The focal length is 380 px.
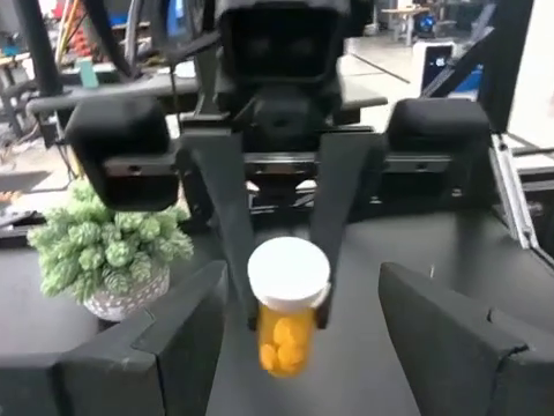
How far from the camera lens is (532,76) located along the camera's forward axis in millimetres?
3540

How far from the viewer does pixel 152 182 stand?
184mm

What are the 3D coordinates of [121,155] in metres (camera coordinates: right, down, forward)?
(-0.071, -0.024, 0.168)

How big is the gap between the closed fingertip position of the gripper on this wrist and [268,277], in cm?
1.5

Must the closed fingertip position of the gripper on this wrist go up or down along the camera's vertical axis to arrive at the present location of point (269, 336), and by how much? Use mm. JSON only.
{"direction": "down", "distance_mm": 25}

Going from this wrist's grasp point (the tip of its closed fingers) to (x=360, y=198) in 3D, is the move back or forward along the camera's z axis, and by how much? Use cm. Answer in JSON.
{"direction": "forward", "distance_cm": 6.4}

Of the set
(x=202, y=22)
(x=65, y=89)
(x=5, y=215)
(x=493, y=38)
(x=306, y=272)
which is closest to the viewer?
(x=306, y=272)

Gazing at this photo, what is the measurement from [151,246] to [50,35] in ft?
2.274

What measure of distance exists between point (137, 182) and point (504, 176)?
501 millimetres

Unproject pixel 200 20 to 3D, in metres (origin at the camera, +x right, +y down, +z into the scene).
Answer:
(-0.048, -0.117, 0.232)

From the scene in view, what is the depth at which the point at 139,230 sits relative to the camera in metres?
0.362

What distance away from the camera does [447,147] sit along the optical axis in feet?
0.585

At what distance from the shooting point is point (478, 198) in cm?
55.8

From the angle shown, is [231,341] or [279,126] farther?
[231,341]

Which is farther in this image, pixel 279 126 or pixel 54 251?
pixel 54 251

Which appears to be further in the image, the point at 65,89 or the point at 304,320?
the point at 65,89

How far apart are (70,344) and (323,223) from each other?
35.7 centimetres

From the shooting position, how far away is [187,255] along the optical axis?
16.16 inches

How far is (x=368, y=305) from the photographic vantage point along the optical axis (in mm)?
405

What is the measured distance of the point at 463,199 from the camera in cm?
56.5

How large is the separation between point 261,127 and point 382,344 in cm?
27.3

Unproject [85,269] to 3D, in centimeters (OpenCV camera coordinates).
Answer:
(-17.6, 5.7, 34.0)

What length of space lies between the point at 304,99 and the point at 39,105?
2.698ft

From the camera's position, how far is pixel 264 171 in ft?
0.590

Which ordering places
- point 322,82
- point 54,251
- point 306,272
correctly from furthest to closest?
point 54,251, point 322,82, point 306,272

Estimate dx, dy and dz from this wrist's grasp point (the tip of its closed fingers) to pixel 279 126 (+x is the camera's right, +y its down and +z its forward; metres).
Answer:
(-0.007, -0.057, 0.062)

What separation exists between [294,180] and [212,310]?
10.9 centimetres
